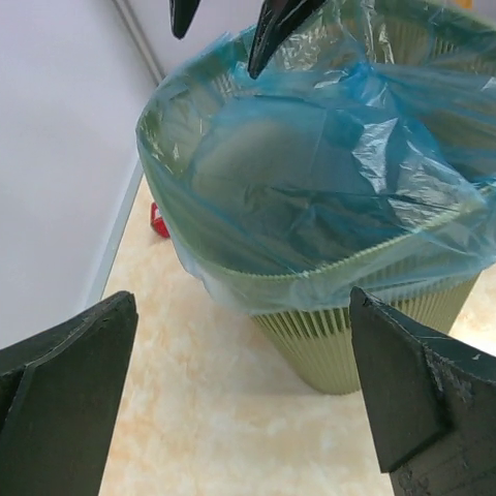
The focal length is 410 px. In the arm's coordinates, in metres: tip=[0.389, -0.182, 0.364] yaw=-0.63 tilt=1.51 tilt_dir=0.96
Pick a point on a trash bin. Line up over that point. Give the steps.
Trash bin: at (300, 305)
Where the gripper would land: (356, 458)
Error right in the picture ≈ 0.007 m (measured parallel to the ground, though from here the point appears left of the landing spot)
Error up in the picture ≈ 0.034 m
Picture right, in the arm's axes = (cos(yaw), sin(yaw)) = (cos(-0.63), sin(-0.63)) = (0.808, -0.589)
Picture up, in the arm's axes = (-sin(yaw), cos(yaw)) = (0.589, 0.808)
Move = error right · picture right + error up · picture up = 0.007 · (0.808, -0.589) + 0.034 · (0.589, 0.808) = (0.026, 0.023) m
Goal = tip + move = (0.389, -0.182) + (0.026, 0.023) = (0.415, -0.159) m
Length of the move = √(0.026² + 0.023²) = 0.035 m
Lined up before moving (within 0.02 m)? 0.035 ≥ 0.02, so no
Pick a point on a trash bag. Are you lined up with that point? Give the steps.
Trash bag: at (394, 140)
Where the gripper would land: (356, 458)
Error right in the picture ≈ 0.074 m
Error up in the picture ≈ 0.104 m
Picture right, in the arm's axes = (cos(yaw), sin(yaw)) = (cos(-0.63), sin(-0.63)) = (0.808, -0.589)
Picture up, in the arm's axes = (-sin(yaw), cos(yaw)) = (0.589, 0.808)
Move = error right · picture right + error up · picture up = 0.074 · (0.808, -0.589) + 0.104 · (0.589, 0.808) = (0.121, 0.040) m
Goal = tip + move = (0.389, -0.182) + (0.121, 0.040) = (0.510, -0.142) m
Length of the move = √(0.121² + 0.040²) = 0.127 m
Lined up (within 0.02 m)? 0.127 ≥ 0.02, so no
